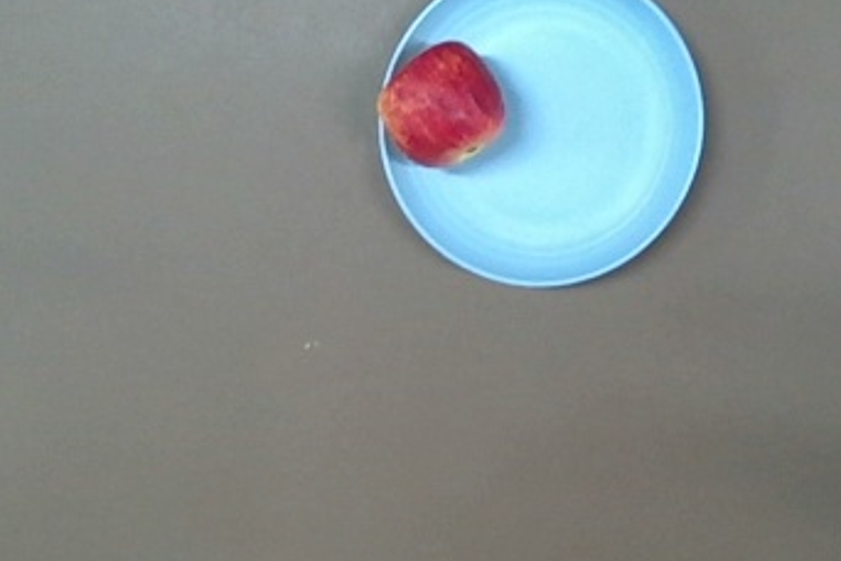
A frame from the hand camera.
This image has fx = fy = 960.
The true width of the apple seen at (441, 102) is 7 centimetres.
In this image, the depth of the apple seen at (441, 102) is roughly 54 centimetres.
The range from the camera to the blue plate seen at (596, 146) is 60 centimetres.
